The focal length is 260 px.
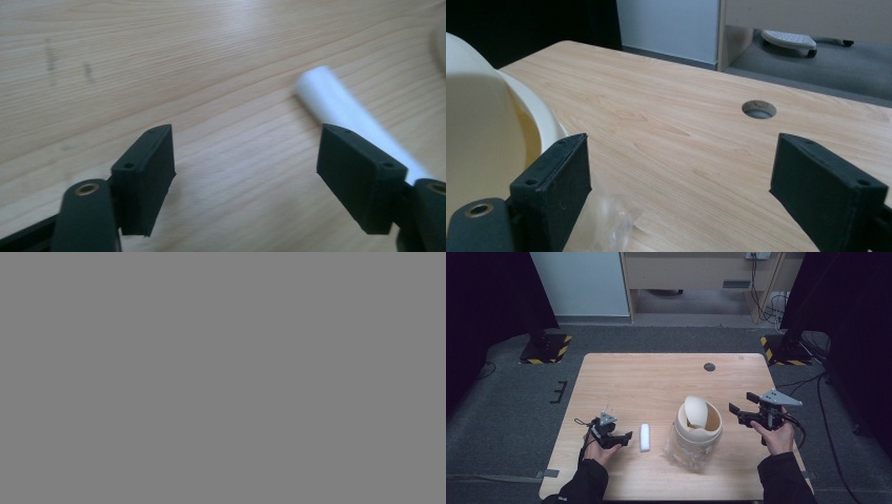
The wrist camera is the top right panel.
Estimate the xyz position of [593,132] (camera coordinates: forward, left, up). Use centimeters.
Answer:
(37.1, 11.1, -1.0)

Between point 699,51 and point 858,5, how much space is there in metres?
0.798

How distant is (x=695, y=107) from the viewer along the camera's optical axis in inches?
15.90

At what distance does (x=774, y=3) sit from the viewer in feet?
4.207

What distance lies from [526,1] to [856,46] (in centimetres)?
209.2

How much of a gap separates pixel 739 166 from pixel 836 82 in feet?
4.867

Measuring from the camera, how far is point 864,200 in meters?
0.064

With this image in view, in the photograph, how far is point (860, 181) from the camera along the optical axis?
6.7 cm

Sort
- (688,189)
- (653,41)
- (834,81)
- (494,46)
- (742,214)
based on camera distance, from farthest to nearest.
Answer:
1. (653,41)
2. (834,81)
3. (494,46)
4. (688,189)
5. (742,214)

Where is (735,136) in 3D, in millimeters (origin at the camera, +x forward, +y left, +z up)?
(347, -88, -14)

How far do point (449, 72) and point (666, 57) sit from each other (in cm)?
174.6

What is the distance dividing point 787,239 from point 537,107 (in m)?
0.231

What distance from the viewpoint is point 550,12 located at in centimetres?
146.4

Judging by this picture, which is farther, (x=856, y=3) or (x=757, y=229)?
(x=856, y=3)

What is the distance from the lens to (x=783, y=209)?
0.258 m

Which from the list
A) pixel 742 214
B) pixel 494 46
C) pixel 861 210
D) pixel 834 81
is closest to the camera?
pixel 861 210

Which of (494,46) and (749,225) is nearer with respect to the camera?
(749,225)

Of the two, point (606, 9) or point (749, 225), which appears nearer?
point (749, 225)

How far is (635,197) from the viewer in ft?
0.916

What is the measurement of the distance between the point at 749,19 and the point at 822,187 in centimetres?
149.2

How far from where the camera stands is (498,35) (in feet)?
4.188

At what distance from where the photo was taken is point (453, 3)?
1.089 metres

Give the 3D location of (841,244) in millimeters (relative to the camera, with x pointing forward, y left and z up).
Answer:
(68, -45, -31)
